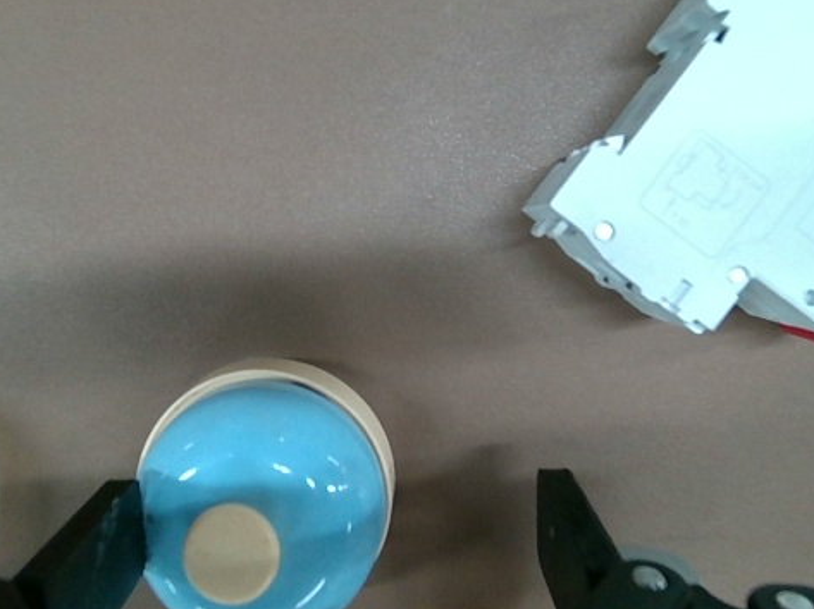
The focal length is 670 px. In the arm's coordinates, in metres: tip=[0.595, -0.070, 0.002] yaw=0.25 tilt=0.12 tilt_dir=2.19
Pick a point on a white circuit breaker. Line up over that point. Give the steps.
White circuit breaker: at (756, 183)
Where the gripper would land: (340, 484)
Offset right in the image ≈ 0.087 m
Offset up in the image ≈ 0.071 m
Image right, in the arm's axes = (cos(yaw), sin(yaw)) = (cos(0.25), sin(0.25)) = (0.969, 0.247)
Image up, in the arm's axes = (-sin(yaw), cos(yaw)) = (-0.247, 0.969)
Move = offset right * image right + offset up * image up = 0.087 * (0.969, 0.247) + 0.071 * (-0.247, 0.969) = (0.067, 0.090) m
Goal = tip + move = (0.595, -0.070) + (0.067, 0.090) = (0.662, 0.020) m
Length of the move = sqrt(0.067^2 + 0.090^2) = 0.112 m
Already lined up (within 0.02 m)? 0.112 >= 0.02, so no
